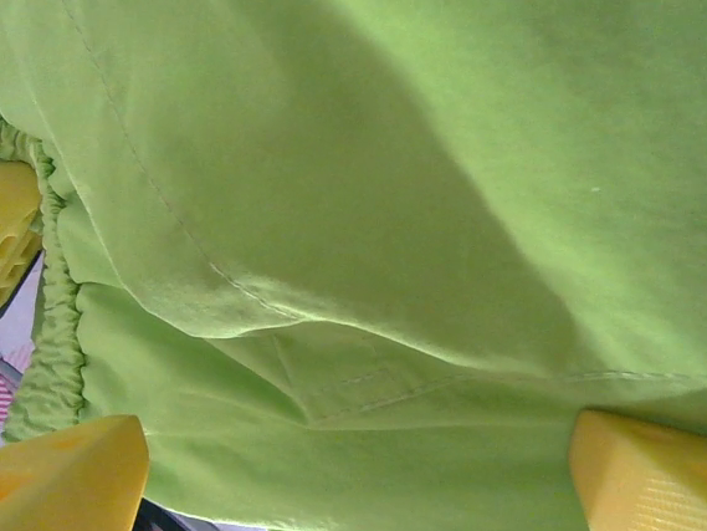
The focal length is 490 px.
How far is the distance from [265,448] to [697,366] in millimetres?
103

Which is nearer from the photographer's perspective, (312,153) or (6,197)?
(312,153)

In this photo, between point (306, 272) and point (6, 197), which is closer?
point (306, 272)

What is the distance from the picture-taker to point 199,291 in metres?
0.10

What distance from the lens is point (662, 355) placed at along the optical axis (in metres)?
0.08

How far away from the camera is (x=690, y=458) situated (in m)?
0.07

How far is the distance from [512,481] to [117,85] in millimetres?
120

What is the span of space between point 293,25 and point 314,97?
0.01 m

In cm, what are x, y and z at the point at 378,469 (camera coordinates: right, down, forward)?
(0.6, 4.8, 11.6)

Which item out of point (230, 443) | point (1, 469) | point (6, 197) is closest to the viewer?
point (1, 469)

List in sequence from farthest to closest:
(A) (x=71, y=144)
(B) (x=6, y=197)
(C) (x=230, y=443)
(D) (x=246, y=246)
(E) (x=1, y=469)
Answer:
(B) (x=6, y=197)
(C) (x=230, y=443)
(A) (x=71, y=144)
(D) (x=246, y=246)
(E) (x=1, y=469)

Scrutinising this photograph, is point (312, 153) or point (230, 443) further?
point (230, 443)

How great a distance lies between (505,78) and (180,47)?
0.210 ft

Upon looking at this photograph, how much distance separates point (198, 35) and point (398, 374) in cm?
8.0

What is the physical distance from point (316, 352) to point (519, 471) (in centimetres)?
5.1

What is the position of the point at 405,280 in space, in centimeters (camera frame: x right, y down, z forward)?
(0.9, 0.3, 8.8)

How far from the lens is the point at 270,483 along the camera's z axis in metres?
0.13

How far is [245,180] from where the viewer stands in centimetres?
9.5

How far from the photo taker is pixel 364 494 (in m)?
0.12

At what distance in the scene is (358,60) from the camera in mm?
78

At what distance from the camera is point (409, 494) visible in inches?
4.38

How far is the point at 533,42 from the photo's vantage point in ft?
0.20

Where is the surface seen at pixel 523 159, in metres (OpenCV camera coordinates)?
(0.025, -0.016, 0.072)
